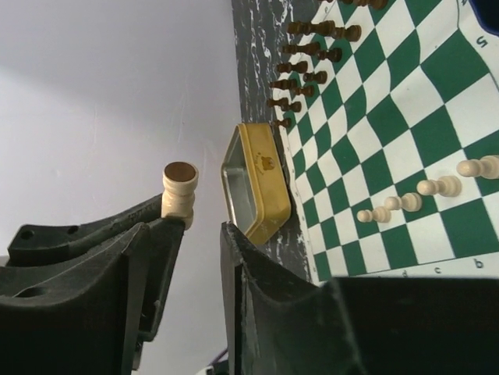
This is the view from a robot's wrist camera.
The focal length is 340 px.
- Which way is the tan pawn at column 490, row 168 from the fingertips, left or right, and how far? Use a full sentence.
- The TCP must translate sideways to align with the tan pawn at column 490, row 168, by 19.3 centimetres to the right.
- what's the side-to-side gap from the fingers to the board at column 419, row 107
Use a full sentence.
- In the left-right direction, the board is displaced from the claw by 18.9 centimetres to the right.
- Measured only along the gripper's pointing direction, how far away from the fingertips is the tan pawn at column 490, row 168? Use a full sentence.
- The tan pawn at column 490, row 168 lies ahead of the gripper tips, along the gripper axis, by 6.3 centimetres.
